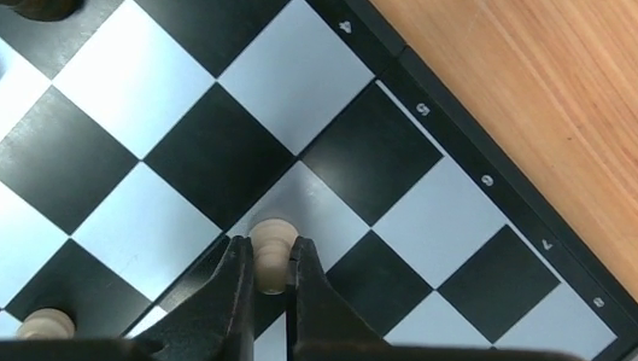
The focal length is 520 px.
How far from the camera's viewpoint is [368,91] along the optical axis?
15.2 centimetres

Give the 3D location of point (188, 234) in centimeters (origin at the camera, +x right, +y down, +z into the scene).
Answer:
(-3.9, 1.6, 15.5)

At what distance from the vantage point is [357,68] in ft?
0.490

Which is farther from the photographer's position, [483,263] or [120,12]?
[483,263]

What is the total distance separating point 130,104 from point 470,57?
107 millimetres

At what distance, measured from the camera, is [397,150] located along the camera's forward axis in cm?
15.8

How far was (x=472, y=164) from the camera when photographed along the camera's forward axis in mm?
162

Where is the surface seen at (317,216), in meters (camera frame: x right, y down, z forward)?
(0.000, 0.011, 0.159)

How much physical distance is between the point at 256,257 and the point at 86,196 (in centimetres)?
5.9

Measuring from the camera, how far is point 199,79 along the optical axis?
5.67 inches

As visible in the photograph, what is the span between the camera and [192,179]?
15.1 centimetres

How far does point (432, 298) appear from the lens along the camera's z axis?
17.3 centimetres

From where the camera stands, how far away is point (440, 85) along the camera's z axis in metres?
0.156

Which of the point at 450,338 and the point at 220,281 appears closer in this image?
the point at 220,281

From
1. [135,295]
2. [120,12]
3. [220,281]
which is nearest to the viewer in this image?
[220,281]

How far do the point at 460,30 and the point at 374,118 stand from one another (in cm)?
4.3

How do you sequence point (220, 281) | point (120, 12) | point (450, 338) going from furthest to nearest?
point (450, 338) → point (120, 12) → point (220, 281)

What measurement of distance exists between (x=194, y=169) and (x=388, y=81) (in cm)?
6.2

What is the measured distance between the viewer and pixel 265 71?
146mm

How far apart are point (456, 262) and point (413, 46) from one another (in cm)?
7.1

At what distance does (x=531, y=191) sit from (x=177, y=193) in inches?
4.35

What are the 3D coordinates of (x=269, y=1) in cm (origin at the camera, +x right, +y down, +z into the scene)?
(-1.4, -4.9, 14.1)
